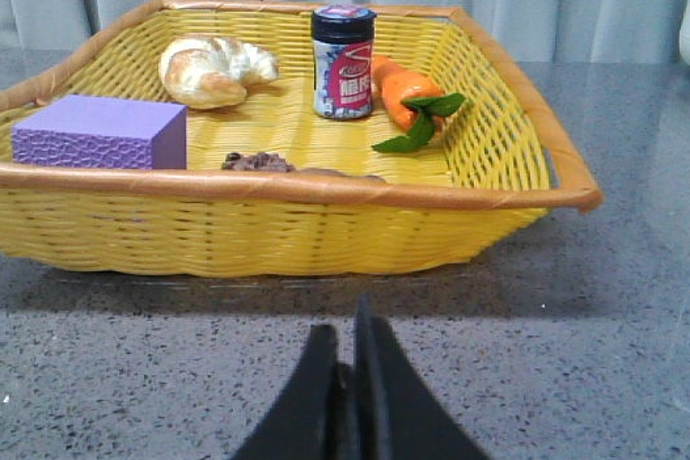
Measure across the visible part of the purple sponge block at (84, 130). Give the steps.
True span: about 7.6 cm
Edge pixels: (12, 128), (185, 134)
Span in pixels = sqrt((185 - 12)^2 + (134 - 128)^2) = 173 px
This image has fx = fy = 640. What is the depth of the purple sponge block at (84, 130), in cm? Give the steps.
Depth = focal length * true span / span in pixels = 640 * 7.6 / 173 = 28.1 cm
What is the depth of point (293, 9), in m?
0.583
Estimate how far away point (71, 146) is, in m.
0.278
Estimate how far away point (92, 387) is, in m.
0.240
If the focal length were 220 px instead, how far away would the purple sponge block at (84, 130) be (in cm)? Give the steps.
Depth = focal length * true span / span in pixels = 220 * 7.6 / 173 = 9.7 cm
